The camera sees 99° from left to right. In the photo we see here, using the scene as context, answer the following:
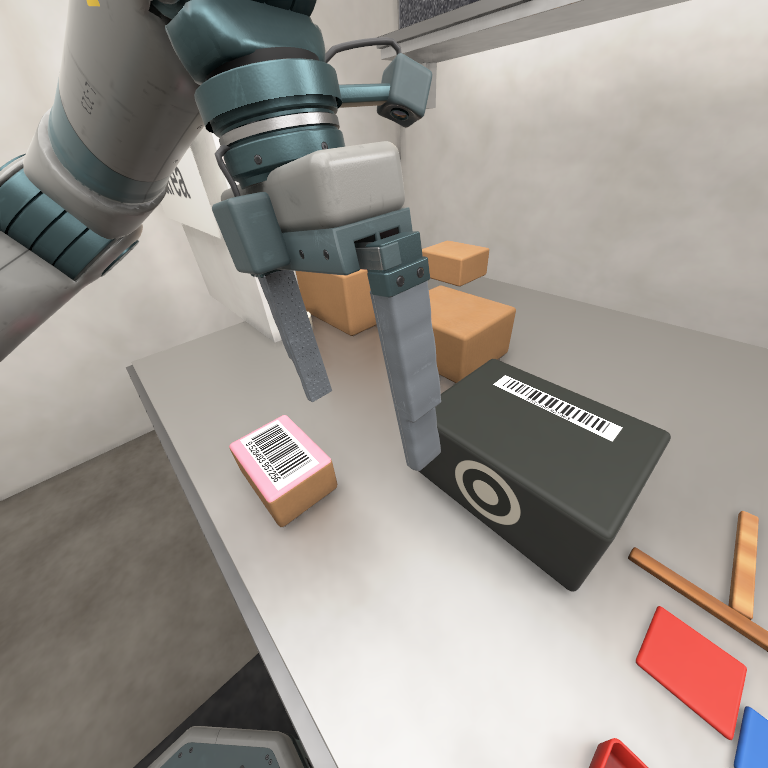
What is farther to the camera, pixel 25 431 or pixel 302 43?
pixel 25 431

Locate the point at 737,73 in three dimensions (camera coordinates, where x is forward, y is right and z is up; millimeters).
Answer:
(1176, 1272, 1118)

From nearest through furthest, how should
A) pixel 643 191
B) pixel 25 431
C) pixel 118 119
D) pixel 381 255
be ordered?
pixel 381 255 < pixel 118 119 < pixel 643 191 < pixel 25 431

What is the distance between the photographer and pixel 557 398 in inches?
21.20

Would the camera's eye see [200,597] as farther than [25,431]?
No

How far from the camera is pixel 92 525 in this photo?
1.522 m

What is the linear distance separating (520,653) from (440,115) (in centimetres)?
259.7

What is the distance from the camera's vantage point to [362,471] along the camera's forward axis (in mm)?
629

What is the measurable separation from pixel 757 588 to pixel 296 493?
654 mm

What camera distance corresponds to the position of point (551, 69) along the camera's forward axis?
1.550 metres

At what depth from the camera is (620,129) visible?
4.807 feet

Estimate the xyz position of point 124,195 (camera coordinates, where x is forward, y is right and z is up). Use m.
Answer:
(0.277, -0.220, 0.160)

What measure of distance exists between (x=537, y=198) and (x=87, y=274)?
2118 mm

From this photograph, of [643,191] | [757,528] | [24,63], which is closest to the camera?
[757,528]

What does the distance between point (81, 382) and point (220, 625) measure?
4.603 ft

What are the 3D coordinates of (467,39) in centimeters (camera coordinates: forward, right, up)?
(108.7, 27.8, 114.6)

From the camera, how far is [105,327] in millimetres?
1654

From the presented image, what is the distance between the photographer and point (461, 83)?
1869 millimetres

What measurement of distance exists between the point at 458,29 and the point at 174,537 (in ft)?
7.197

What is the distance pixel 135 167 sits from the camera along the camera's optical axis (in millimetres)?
242

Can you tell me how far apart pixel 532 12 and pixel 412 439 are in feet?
4.324

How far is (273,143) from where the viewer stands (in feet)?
0.486
